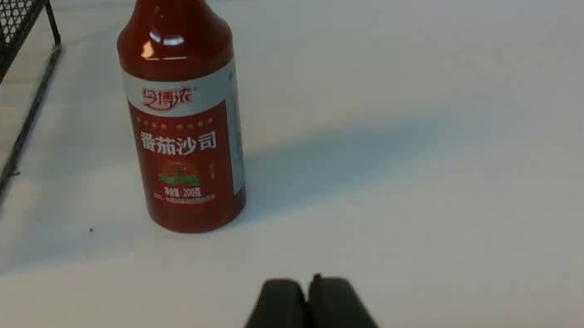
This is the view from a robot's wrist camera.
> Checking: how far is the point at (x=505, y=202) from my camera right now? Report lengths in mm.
357
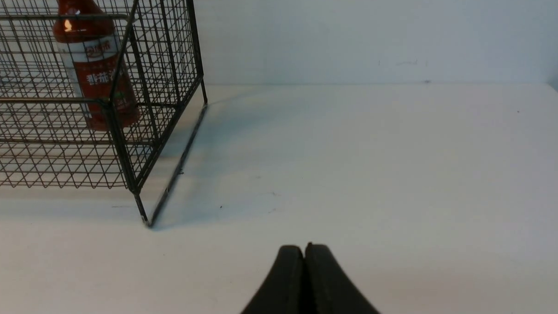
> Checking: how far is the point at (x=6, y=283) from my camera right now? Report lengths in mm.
282
